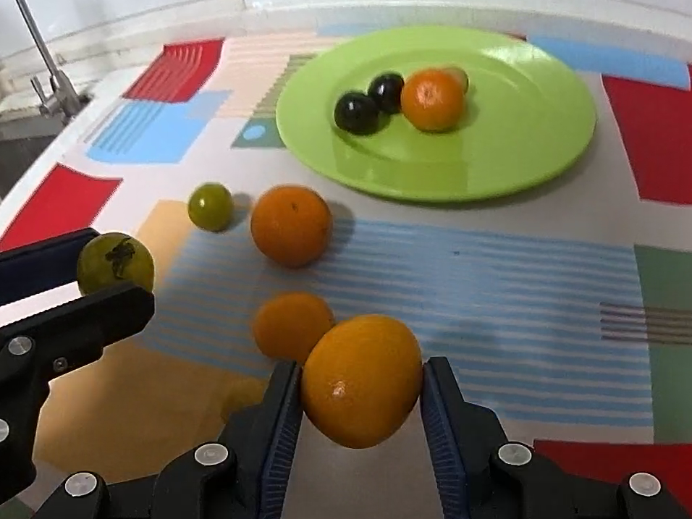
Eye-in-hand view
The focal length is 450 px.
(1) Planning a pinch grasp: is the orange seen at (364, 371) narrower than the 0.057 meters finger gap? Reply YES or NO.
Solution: YES
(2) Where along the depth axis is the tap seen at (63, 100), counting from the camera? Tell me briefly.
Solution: Roughly 0.406 meters.
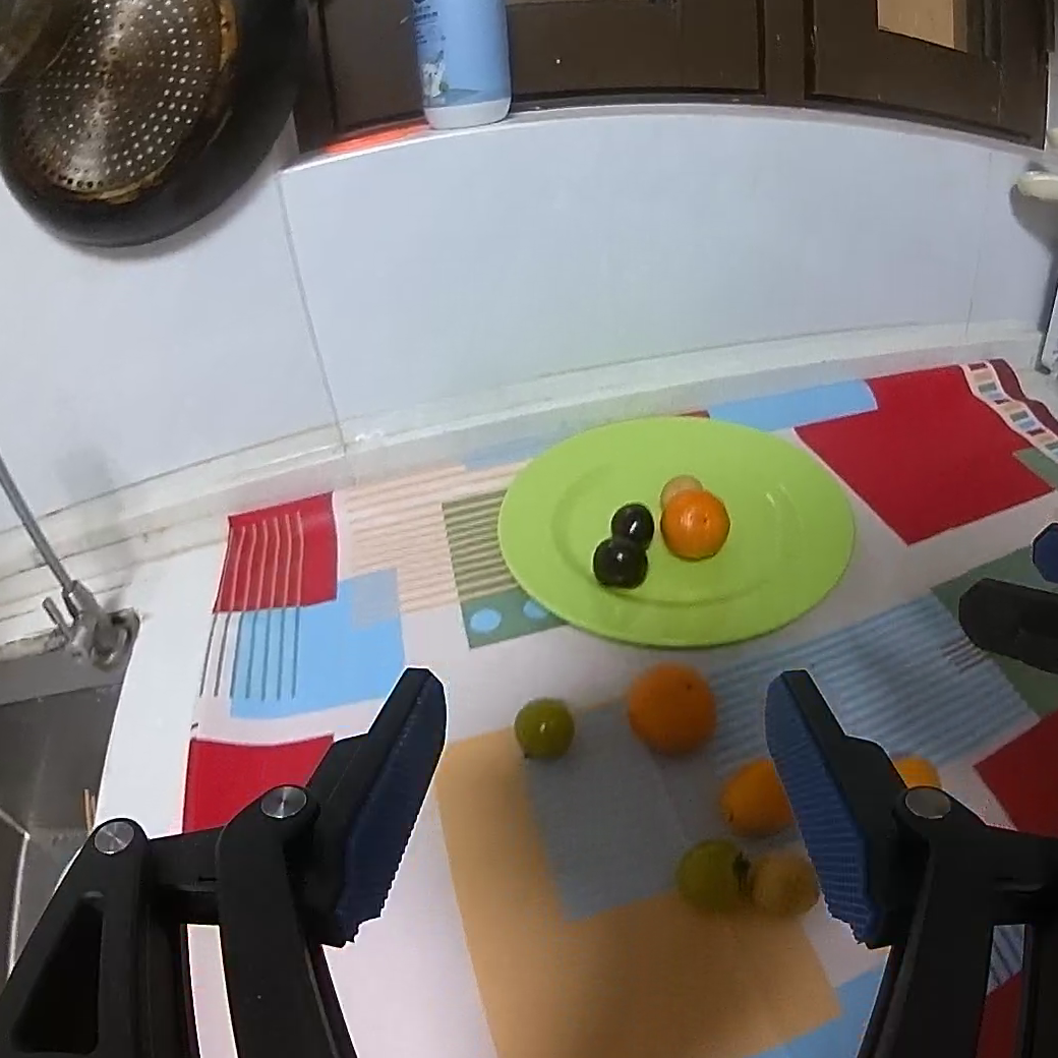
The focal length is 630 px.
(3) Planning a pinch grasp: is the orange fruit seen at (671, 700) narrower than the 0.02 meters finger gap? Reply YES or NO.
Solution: NO
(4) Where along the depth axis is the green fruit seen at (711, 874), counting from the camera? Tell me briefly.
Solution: Roughly 0.202 meters.
